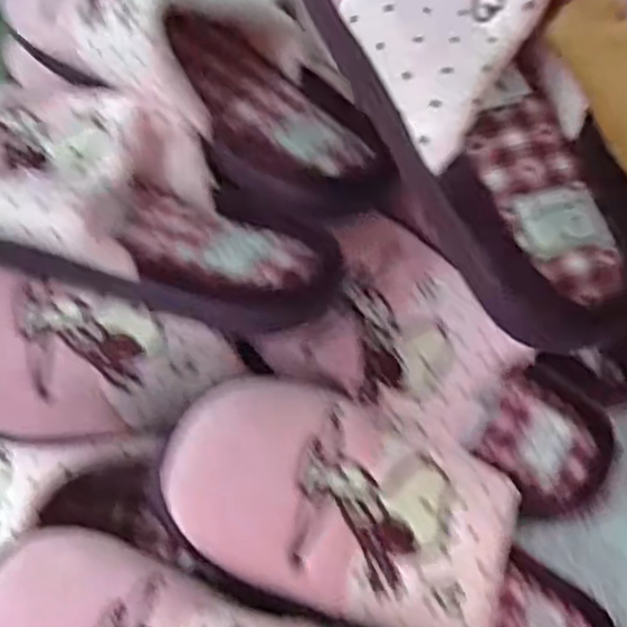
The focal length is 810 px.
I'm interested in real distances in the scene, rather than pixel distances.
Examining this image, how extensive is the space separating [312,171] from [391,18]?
0.322ft

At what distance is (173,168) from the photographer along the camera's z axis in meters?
0.398

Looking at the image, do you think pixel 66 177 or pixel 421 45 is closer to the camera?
pixel 421 45

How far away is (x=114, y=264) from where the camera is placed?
1.117ft

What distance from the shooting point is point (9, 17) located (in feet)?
1.436

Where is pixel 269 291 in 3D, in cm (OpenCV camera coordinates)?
(-1.9, -0.9, 34.7)

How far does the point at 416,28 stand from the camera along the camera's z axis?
296 mm

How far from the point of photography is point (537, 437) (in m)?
0.447

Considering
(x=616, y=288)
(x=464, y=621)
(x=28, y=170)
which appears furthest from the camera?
(x=28, y=170)

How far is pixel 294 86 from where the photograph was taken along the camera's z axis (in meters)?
0.432

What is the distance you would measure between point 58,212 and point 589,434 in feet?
1.007

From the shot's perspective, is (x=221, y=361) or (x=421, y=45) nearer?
(x=421, y=45)

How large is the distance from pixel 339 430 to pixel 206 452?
0.058 meters

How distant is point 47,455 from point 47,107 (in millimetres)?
171

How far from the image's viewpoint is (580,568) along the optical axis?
0.438m

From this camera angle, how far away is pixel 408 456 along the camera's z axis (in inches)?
13.64

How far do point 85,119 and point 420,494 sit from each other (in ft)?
0.789

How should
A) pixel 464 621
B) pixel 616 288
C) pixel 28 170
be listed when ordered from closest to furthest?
pixel 616 288 → pixel 464 621 → pixel 28 170

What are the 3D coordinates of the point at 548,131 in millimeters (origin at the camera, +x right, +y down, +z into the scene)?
(91, -70, 313)

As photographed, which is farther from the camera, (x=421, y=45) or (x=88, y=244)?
(x=88, y=244)

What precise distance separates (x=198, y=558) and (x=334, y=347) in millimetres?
120

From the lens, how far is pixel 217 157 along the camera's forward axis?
39.4 cm

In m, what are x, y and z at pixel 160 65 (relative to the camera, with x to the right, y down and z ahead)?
(-0.070, -0.114, 0.378)
